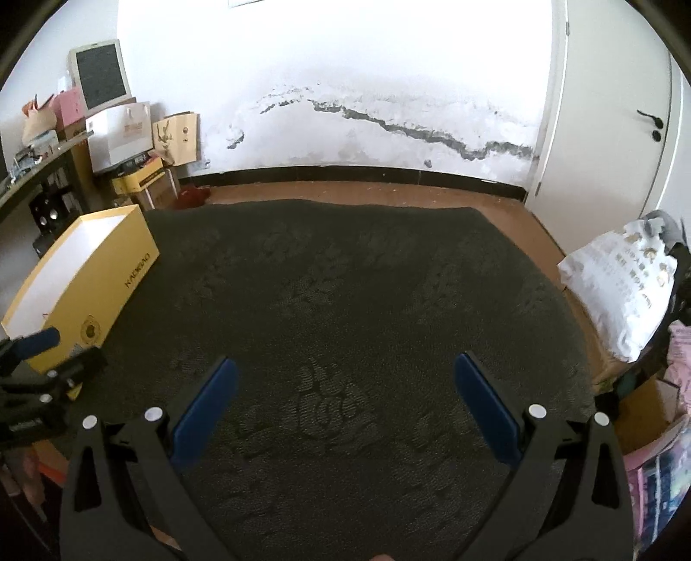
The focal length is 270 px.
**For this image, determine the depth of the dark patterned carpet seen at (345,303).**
The dark patterned carpet seen at (345,303) appears at a camera distance of 32.5 centimetres.

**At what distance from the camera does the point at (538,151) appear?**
The camera sees the point at (538,151) at a depth of 125.3 centimetres.

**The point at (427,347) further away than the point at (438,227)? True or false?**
false

